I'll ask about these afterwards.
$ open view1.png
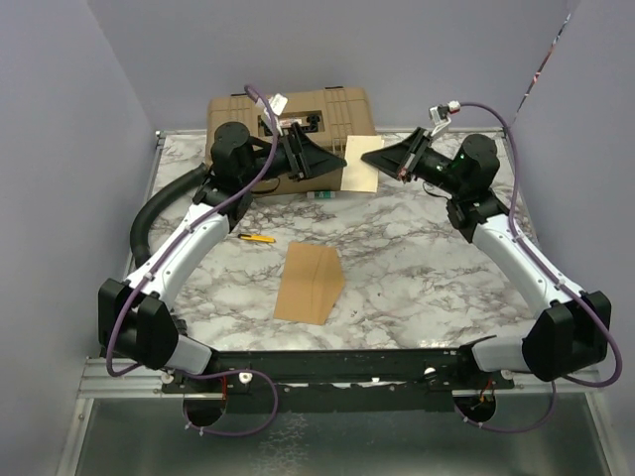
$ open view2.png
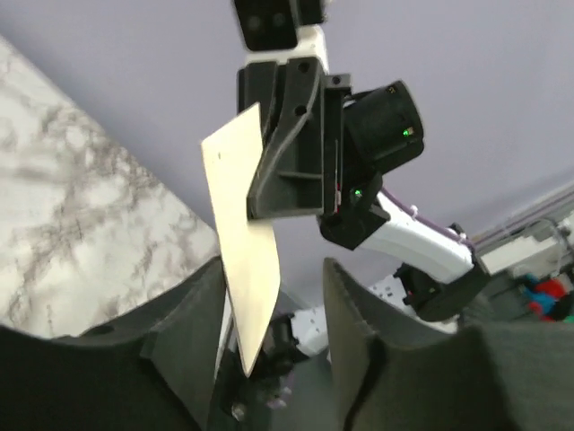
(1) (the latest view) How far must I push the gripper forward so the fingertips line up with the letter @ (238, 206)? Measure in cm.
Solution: 2
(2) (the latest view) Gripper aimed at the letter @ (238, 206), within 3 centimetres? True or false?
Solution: true
